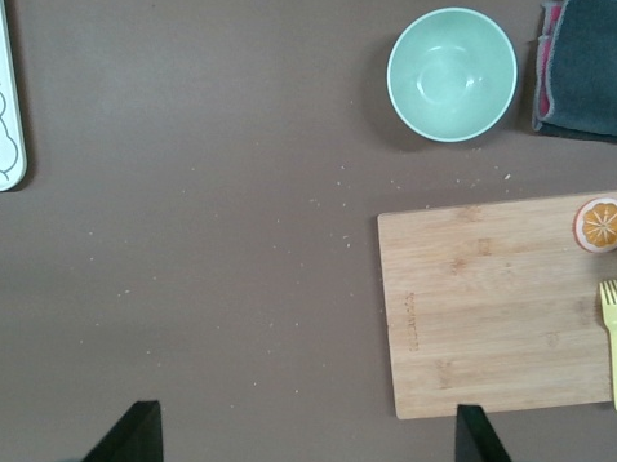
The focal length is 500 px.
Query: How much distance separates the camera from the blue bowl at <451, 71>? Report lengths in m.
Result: 0.499 m
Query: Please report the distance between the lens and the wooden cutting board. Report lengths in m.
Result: 0.538 m
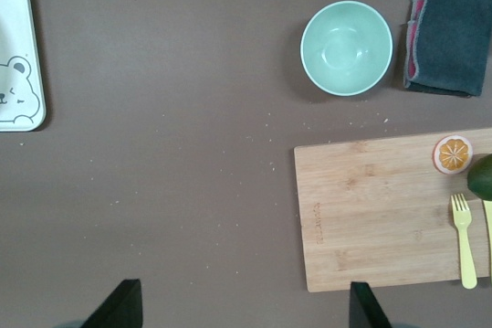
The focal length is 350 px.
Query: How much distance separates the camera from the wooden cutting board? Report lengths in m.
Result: 0.540 m
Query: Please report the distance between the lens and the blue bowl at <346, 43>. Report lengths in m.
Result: 0.497 m
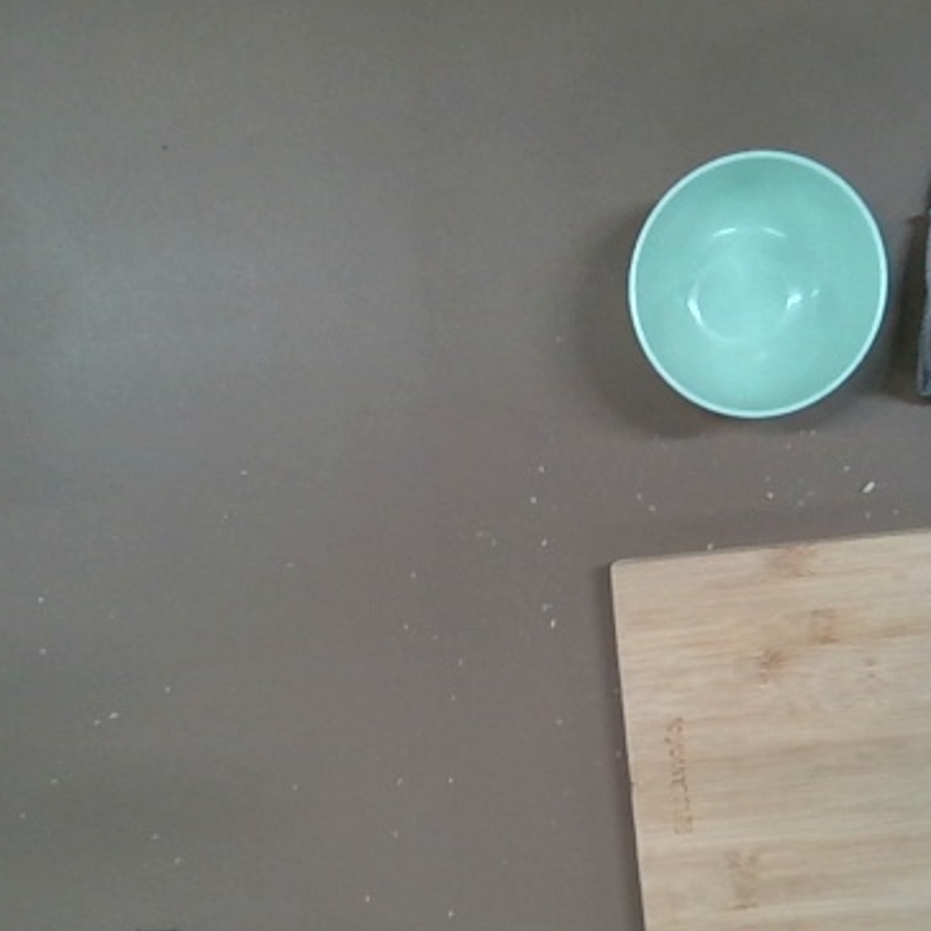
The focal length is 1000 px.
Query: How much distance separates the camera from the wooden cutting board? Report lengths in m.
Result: 0.538 m
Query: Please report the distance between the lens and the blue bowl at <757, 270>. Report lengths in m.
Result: 0.497 m
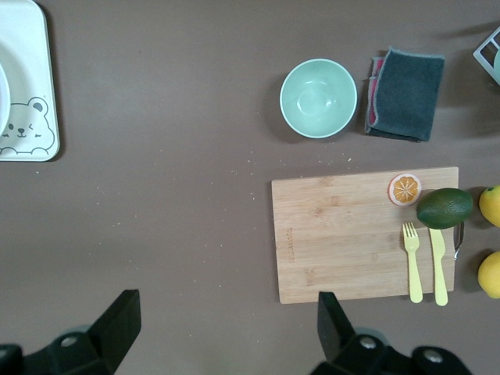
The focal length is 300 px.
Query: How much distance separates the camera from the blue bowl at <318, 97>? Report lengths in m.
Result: 0.507 m
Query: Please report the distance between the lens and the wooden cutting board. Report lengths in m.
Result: 0.549 m
